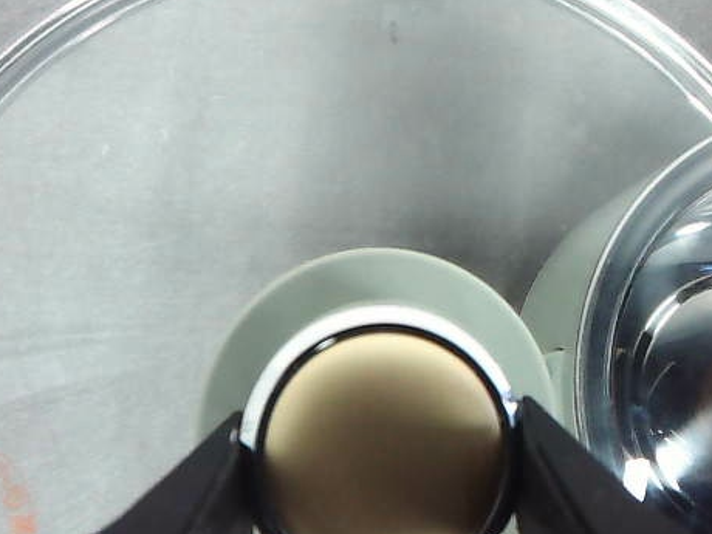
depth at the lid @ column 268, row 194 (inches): 16.9
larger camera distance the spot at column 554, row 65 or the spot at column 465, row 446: spot at column 554, row 65
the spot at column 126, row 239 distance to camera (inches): 16.8
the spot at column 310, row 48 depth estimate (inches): 17.7
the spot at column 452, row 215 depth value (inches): 16.6
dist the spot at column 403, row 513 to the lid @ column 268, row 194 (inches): 13.3
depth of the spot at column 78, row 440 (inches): 15.8
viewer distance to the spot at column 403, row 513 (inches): 4.3
